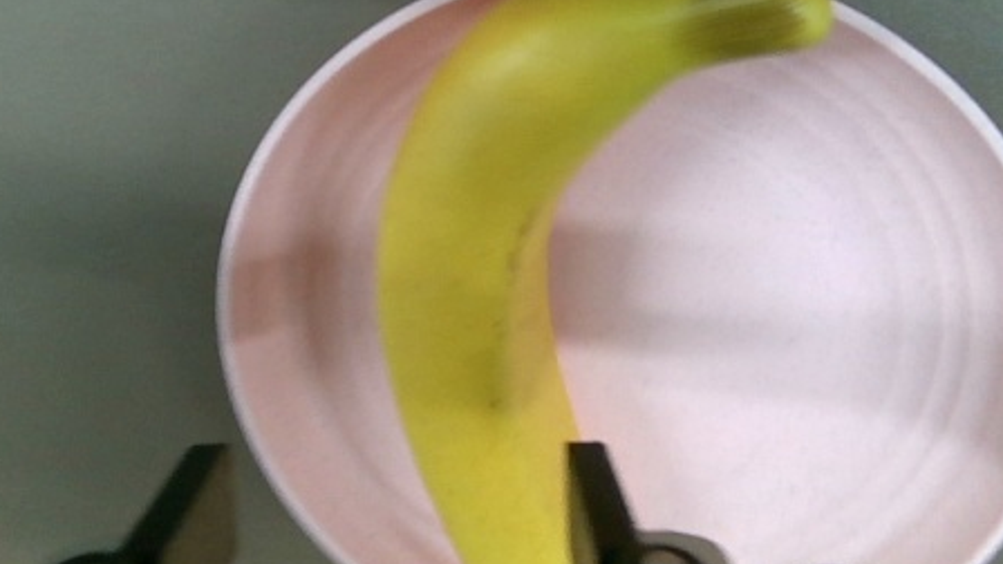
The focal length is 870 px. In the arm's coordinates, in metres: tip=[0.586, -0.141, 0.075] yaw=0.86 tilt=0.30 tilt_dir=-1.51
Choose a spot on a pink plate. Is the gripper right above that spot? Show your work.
Pink plate: at (811, 283)
Going straight down, the gripper lands at: (439, 385)
Error right in the picture ≈ 0.084 m
Error up in the picture ≈ 0.016 m
Picture right, in the arm's axes = (cos(yaw), sin(yaw)) = (cos(0.86), sin(0.86)) = (0.652, 0.758)
Picture up, in the arm's axes = (-sin(yaw), cos(yaw)) = (-0.758, 0.652)
Move = error right × picture right + error up × picture up = 0.084 × (0.652, 0.758) + 0.016 × (-0.758, 0.652) = (0.043, 0.074) m
Target = tip + move = (0.586, -0.141) + (0.043, 0.074) = (0.629, -0.067) m
Length of the move = √(0.043² + 0.074²) = 0.086 m
Lined up (within 0.02 m)? 0.086 ≥ 0.02, so no
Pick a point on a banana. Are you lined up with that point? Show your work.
Banana: at (567, 54)
Going straight down, the gripper lands at: (439, 385)
Error right in the picture ≈ 0.026 m
Error up in the picture ≈ 0.077 m
Picture right, in the arm's axes = (cos(yaw), sin(yaw)) = (cos(0.86), sin(0.86)) = (0.652, 0.758)
Picture up, in the arm's axes = (-sin(yaw), cos(yaw)) = (-0.758, 0.652)
Move = error right × picture right + error up × picture up = 0.026 × (0.652, 0.758) + 0.077 × (-0.758, 0.652) = (-0.041, 0.070) m
Target = tip + move = (0.586, -0.141) + (-0.041, 0.070) = (0.545, -0.071) m
Length of the move = √((-0.041)² + 0.070²) = 0.081 m
Lined up (within 0.02 m)? 0.081 ≥ 0.02, so no
